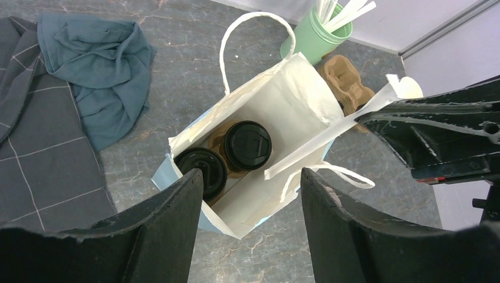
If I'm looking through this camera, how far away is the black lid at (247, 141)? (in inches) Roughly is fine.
17 inches
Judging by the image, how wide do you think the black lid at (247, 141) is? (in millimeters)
82 millimeters
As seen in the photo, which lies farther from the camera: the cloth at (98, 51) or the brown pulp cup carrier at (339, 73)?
the brown pulp cup carrier
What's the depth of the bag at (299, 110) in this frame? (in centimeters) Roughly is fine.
40 centimeters
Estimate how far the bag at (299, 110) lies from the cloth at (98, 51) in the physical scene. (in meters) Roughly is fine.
0.35 meters
